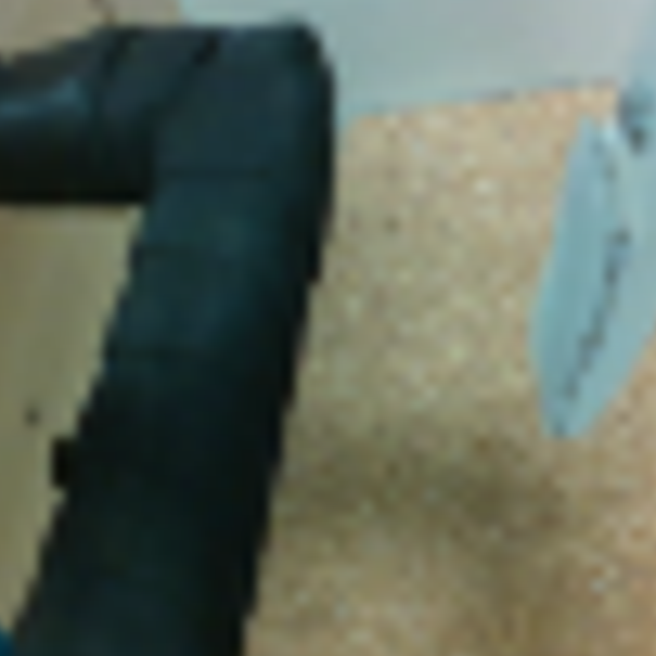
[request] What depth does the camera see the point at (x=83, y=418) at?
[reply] Approximately 0.198 m.
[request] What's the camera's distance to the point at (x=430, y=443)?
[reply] Approximately 0.375 m.
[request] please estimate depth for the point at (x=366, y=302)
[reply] Approximately 0.416 m.
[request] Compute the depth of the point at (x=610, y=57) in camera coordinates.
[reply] Approximately 0.451 m.
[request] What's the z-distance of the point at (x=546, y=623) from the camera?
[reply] Approximately 0.331 m.
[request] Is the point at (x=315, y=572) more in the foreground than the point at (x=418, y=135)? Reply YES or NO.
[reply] YES.
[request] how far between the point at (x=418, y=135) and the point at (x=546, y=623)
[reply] Approximately 0.191 m.
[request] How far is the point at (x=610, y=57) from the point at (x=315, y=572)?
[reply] Approximately 0.203 m.
